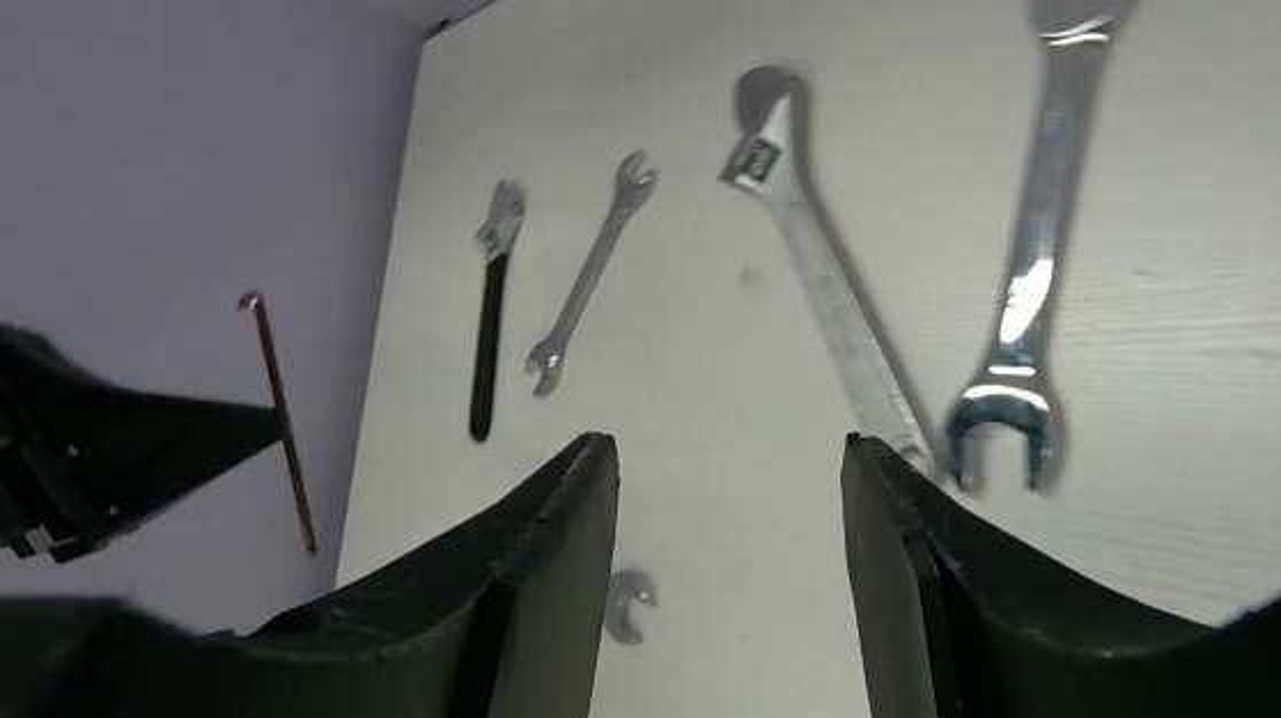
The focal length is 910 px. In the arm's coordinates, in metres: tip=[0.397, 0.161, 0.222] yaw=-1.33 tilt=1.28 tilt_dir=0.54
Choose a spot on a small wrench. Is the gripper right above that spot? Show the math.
Small wrench: pixel (593, 274)
Where the gripper would land: (1204, 528)
Gap right in the picture ~ -0.339 m
Gap up in the picture ~ 0.180 m
Picture right, in the arm's axes = (cos(yaw), sin(yaw)) = (cos(-1.33), sin(-1.33)) = (0.238, -0.971)
Picture up, in the arm's axes = (-sin(yaw), cos(yaw)) = (0.971, 0.238)
Move = gap right * picture right + gap up * picture up = -0.339 * (0.238, -0.971) + 0.180 * (0.971, 0.238) = (0.094, 0.372) m
Goal = tip + move = (0.397, 0.161) + (0.094, 0.372) = (0.491, 0.533) m
Distance to move = sqrt(0.094**2 + 0.372**2) = 0.384 m
Lined up (within 0.02 m)? 0.384 >= 0.02, so no
